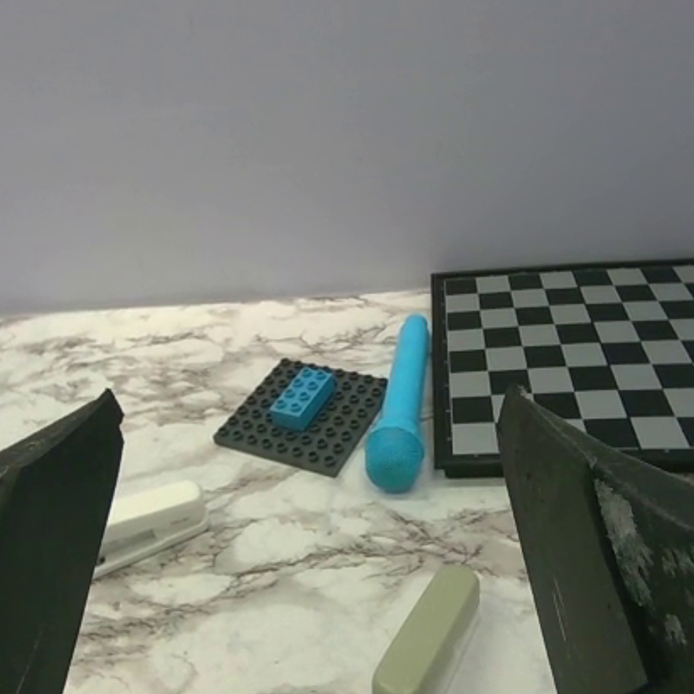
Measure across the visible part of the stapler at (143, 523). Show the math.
Actual size ≈ 5.0 cm
Endpoints: (132, 495), (156, 553)
Size in the image = √((156 - 132)² + (553 - 495)²) = 63 px
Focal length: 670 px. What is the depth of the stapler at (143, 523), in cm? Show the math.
Distance = focal length × actual size / size in the image = 670 × 5.0 / 63 = 53.2 cm
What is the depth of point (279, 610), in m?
0.46
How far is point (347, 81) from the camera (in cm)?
68.3
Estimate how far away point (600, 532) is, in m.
0.09
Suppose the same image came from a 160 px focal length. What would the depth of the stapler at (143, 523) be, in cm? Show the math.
Distance = focal length × actual size / size in the image = 160 × 5.0 / 63 = 12.7 cm
